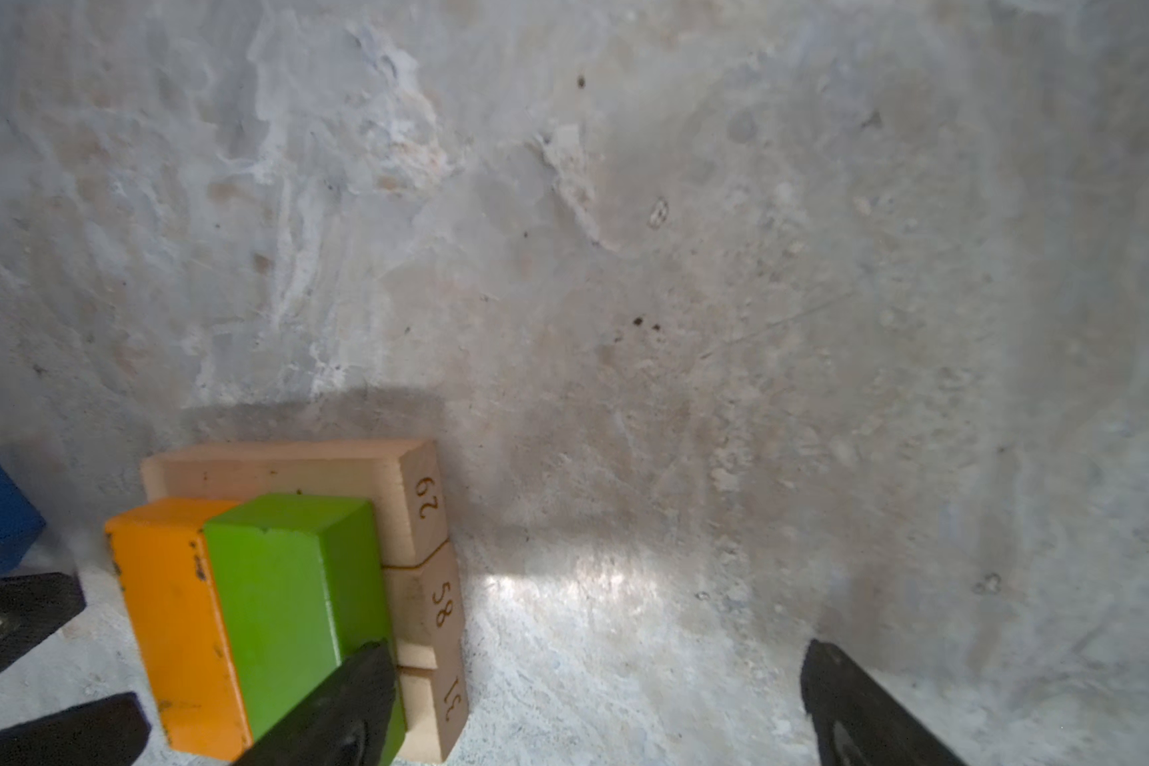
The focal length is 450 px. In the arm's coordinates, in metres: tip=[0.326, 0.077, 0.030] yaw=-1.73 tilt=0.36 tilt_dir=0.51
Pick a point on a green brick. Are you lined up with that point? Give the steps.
Green brick: pixel (295, 561)
Going straight down, the gripper lands at: (605, 620)
Gap right in the image ≈ -0.057 m
Gap up in the image ≈ 0.024 m
Image right, in the arm's axes = (cos(yaw), sin(yaw)) = (cos(-1.73), sin(-1.73)) = (-0.159, -0.987)
Image up, in the arm's axes = (-sin(yaw), cos(yaw)) = (0.987, -0.159)
Move = gap right · image right + gap up · image up = -0.057 · (-0.159, -0.987) + 0.024 · (0.987, -0.159) = (0.033, 0.052) m
Target = tip + move = (0.326, 0.077) + (0.033, 0.052) = (0.359, 0.129) m
Distance to move = √(0.033² + 0.052²) = 0.062 m
Lined up (within 0.02 m)? 0.062 ≥ 0.02, so no
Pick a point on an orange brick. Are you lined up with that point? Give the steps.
Orange brick: pixel (157, 539)
Going straight down, the gripper lands at: (605, 620)
Gap right in the image ≈ -0.093 m
Gap up in the image ≈ 0.025 m
Image right, in the arm's axes = (cos(yaw), sin(yaw)) = (cos(-1.73), sin(-1.73)) = (-0.159, -0.987)
Image up, in the arm's axes = (-sin(yaw), cos(yaw)) = (0.987, -0.159)
Move = gap right · image right + gap up · image up = -0.093 · (-0.159, -0.987) + 0.025 · (0.987, -0.159) = (0.039, 0.088) m
Target = tip + move = (0.326, 0.077) + (0.039, 0.088) = (0.365, 0.165) m
Distance to move = √(0.039² + 0.088²) = 0.096 m
Lined up (within 0.02 m)? 0.096 ≥ 0.02, so no
